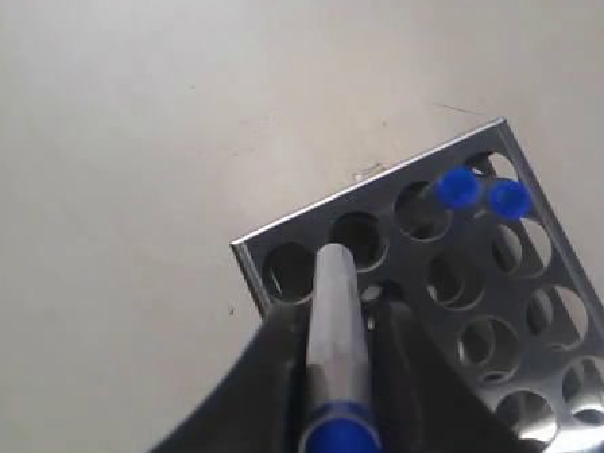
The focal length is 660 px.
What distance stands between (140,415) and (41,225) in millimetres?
100

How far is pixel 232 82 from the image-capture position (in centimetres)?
32.6

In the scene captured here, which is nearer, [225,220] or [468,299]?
[468,299]

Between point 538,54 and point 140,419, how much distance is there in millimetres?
256

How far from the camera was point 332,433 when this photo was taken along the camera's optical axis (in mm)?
85

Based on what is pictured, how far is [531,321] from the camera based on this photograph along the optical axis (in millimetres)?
230

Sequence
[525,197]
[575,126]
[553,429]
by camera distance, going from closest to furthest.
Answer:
[525,197], [553,429], [575,126]

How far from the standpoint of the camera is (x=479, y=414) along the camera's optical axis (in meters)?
0.082

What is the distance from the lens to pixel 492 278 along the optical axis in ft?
0.745

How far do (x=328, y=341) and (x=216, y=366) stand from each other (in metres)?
0.216

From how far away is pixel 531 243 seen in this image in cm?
22.9

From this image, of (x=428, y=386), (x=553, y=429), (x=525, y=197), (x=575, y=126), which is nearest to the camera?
(x=428, y=386)

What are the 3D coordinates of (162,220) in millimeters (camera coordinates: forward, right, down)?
(322, -66, -3)

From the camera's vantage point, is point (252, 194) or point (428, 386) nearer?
point (428, 386)

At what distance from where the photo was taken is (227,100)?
32.6cm

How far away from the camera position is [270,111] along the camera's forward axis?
12.75 inches

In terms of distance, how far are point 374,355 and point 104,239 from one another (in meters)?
0.240

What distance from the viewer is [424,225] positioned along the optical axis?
0.230m

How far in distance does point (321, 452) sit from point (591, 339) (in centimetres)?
17.0

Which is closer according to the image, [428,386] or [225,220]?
[428,386]

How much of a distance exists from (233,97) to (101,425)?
0.531 feet

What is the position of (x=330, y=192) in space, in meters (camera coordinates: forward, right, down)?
(0.319, 0.014, -0.017)

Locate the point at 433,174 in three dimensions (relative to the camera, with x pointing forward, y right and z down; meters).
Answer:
(0.228, 0.046, -0.018)
